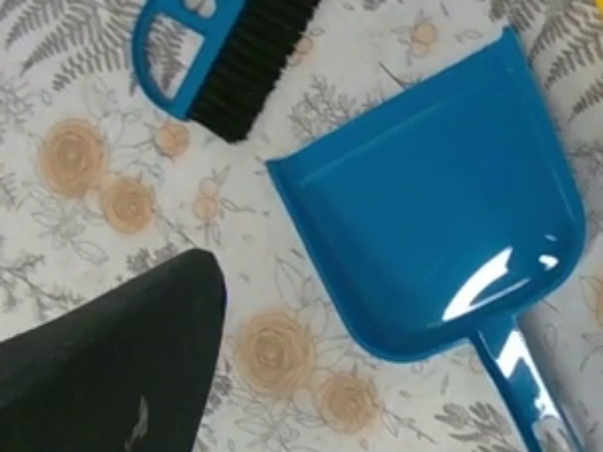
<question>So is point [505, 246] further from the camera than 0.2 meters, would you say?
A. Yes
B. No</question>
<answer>A</answer>
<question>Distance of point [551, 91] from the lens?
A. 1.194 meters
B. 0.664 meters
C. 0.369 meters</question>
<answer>C</answer>
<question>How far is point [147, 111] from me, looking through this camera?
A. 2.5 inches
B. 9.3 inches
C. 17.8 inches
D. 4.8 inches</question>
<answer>C</answer>
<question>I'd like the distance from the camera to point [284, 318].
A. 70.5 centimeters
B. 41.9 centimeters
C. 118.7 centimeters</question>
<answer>B</answer>
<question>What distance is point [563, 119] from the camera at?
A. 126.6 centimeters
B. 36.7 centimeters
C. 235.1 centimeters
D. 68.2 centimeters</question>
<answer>B</answer>
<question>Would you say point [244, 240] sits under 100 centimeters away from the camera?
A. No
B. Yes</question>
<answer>B</answer>
